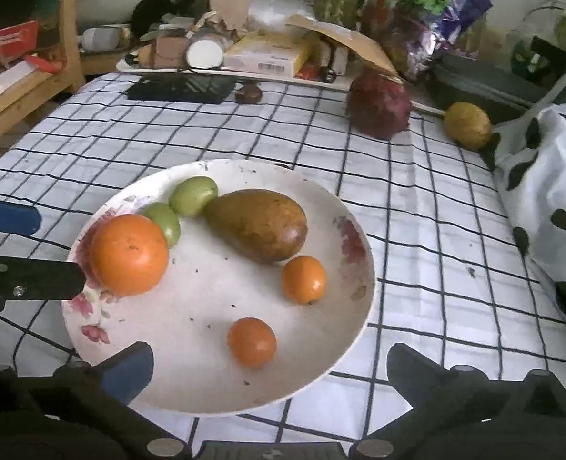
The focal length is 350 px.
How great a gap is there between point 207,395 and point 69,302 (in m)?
0.10

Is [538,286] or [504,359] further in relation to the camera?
[538,286]

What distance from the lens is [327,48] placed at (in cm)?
49.9

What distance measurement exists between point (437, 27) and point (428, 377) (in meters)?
0.51

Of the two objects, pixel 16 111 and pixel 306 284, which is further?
pixel 16 111

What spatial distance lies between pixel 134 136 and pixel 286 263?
25.2 centimetres

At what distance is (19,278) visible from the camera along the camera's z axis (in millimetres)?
115

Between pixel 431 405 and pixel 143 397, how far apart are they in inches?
5.73

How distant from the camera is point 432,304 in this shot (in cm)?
23.5

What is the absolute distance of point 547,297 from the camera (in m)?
0.24

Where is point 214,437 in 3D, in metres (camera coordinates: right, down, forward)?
(-0.037, 0.112, 0.169)

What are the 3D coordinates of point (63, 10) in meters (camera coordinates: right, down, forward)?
(-0.556, -0.587, 0.665)

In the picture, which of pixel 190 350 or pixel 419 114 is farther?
pixel 419 114

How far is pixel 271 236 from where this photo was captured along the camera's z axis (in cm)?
22.7

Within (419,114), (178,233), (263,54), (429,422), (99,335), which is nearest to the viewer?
(429,422)

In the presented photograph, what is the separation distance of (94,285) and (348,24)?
55.7 cm

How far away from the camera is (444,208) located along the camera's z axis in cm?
31.2

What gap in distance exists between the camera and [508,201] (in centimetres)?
31.4

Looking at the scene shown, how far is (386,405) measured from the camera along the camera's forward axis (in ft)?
0.61

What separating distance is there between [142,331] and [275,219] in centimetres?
11.1

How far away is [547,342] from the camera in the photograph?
21.3 cm

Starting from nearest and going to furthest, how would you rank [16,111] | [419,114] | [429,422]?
[429,422], [419,114], [16,111]

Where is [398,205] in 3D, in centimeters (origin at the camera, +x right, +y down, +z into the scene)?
(10.3, -2.3, 30.9)
